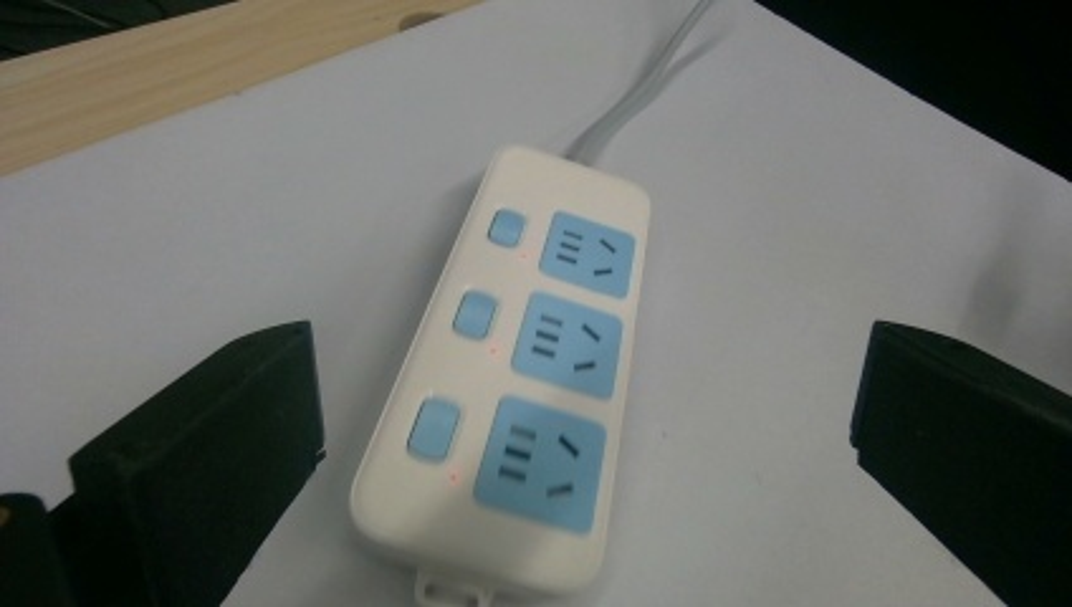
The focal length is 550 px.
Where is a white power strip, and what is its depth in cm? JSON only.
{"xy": [486, 479], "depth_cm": 15.2}
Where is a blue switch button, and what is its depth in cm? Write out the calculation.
Pixel: (436, 418)
Opposite edges: (425, 456), (443, 401)
Apparent size = sqrt((443 - 425)^2 + (456 - 401)^2) = 58 px
Physical size ≈ 1.7 cm
Depth = focal length * physical size / apparent size = 550 * 1.7 / 58 = 16.1 cm
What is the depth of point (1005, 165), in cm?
38.7
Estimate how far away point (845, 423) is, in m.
0.23
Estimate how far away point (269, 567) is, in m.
0.15
